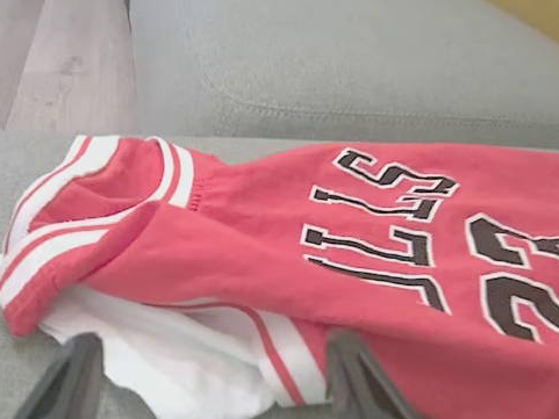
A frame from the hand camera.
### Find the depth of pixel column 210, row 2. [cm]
75.6

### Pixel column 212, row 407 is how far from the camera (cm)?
17.8

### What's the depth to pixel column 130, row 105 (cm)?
130.5

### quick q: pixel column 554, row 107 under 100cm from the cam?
yes

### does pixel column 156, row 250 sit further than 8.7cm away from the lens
yes

